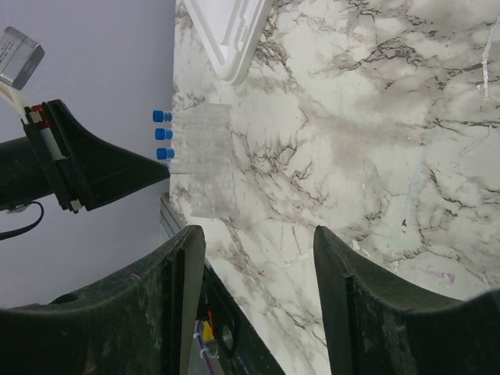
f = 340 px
Should the operator aim the camera further left or right to frame the blue cap seen at column 163, row 133 in the middle? Answer in JSON. -> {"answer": "left"}
If a scanner read this picture from top to bottom, which of the blue cap seen at column 163, row 133 or the white lid seen at column 230, row 19 would get scanned first? Answer in JSON. -> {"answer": "the white lid"}
Does the right half of the photo contain more or less of the blue cap seen at column 163, row 133 than the left half? Answer in JSON. -> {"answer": "less"}
Reading the picture as a north-up map, is the white lid seen at column 230, row 19 further south than the blue cap seen at column 163, row 133? Answer in JSON. -> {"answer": "no"}
